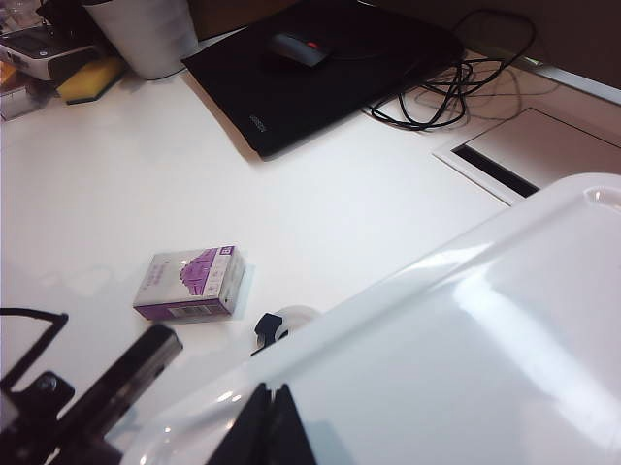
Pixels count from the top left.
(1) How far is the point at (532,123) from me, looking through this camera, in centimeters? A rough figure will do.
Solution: approx. 42 cm
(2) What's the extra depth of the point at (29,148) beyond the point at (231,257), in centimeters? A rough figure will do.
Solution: approx. 32 cm
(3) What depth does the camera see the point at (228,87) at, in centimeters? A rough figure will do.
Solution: approx. 59 cm
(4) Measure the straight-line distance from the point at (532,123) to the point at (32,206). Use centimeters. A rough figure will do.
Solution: approx. 58 cm
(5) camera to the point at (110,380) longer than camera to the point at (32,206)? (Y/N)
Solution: N
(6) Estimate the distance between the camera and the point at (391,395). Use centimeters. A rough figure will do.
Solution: approx. 20 cm
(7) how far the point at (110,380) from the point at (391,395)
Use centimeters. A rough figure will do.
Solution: approx. 12 cm
